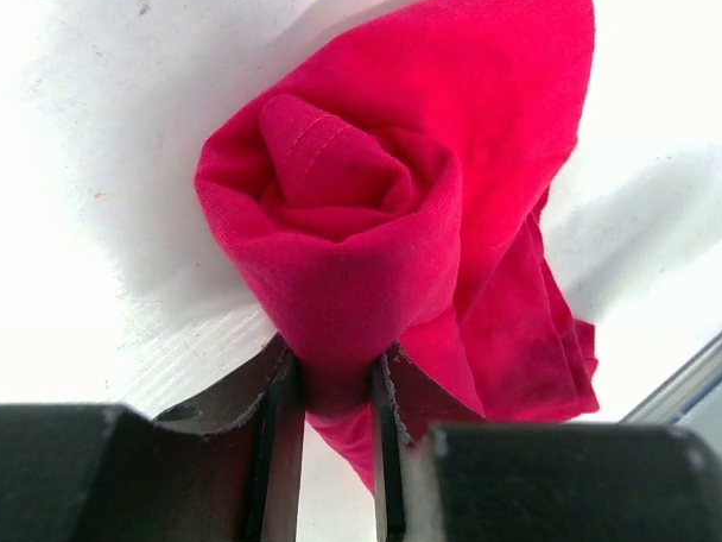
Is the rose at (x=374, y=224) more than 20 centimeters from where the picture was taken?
No
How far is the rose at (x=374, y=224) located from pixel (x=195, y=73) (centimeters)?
6.1 centimeters
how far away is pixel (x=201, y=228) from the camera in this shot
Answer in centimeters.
14.1 centimeters
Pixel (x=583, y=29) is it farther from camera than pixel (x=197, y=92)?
Yes
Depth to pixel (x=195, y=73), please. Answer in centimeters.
12.1 centimeters
